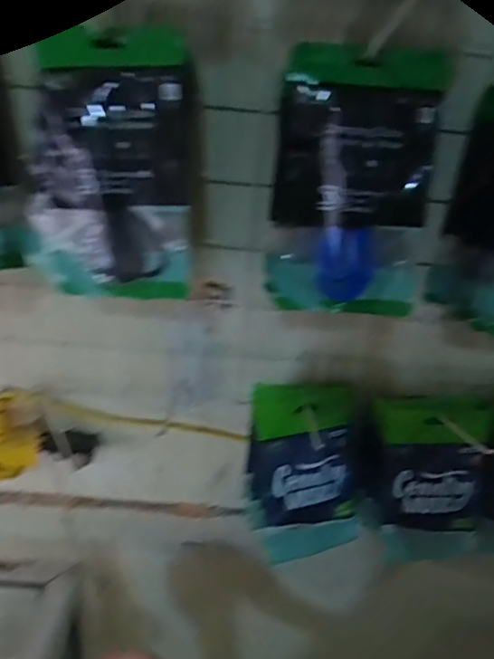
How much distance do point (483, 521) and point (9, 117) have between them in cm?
57.0

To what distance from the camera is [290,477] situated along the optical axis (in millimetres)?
479

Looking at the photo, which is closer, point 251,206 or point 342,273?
point 342,273

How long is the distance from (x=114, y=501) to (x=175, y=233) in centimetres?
40.4

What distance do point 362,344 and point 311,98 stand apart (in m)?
0.257

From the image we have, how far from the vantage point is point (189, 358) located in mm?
533

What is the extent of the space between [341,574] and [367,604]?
57mm

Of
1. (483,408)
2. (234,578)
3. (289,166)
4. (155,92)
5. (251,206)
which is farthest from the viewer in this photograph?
(234,578)

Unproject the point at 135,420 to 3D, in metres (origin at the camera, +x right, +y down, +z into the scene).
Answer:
(-0.123, 0.100, 0.569)

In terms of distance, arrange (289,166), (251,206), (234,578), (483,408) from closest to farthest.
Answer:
(289,166), (251,206), (483,408), (234,578)

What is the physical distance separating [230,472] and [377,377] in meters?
0.208

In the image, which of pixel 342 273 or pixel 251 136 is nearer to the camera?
pixel 342 273

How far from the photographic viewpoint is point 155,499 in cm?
65.1

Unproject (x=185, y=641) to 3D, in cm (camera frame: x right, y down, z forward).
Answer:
(-9.1, 45.6, 75.4)

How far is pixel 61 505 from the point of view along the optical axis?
2.129 ft

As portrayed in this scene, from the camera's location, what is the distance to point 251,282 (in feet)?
1.619

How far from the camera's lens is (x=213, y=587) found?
0.733 meters

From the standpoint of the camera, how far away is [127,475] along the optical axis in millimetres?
632

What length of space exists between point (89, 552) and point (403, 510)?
421 millimetres

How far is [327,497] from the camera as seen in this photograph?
503 millimetres

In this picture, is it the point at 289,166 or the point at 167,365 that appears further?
the point at 167,365

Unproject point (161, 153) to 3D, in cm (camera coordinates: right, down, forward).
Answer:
(-6.3, -13.0, 38.0)

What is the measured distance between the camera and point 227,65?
412 mm
